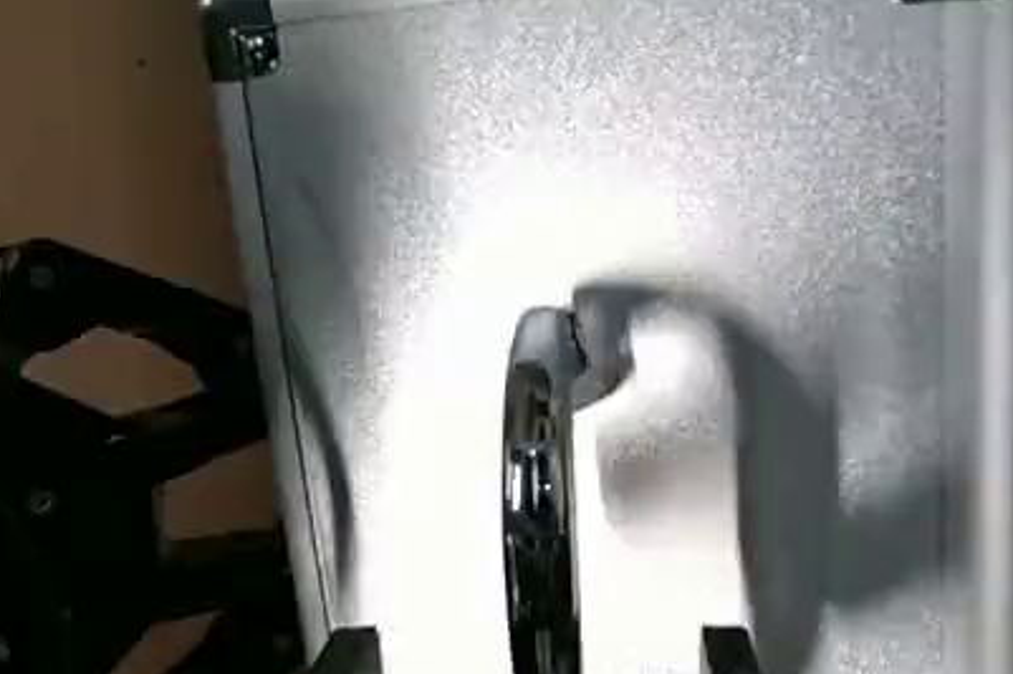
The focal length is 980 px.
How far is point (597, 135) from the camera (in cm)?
16.7
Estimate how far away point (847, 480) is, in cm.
16.5
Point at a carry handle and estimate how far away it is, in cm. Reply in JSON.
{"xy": [536, 498], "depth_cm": 14.7}
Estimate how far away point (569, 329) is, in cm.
16.9
